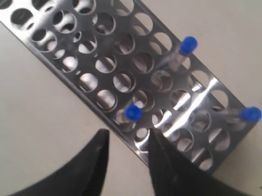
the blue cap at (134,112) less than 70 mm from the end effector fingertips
yes

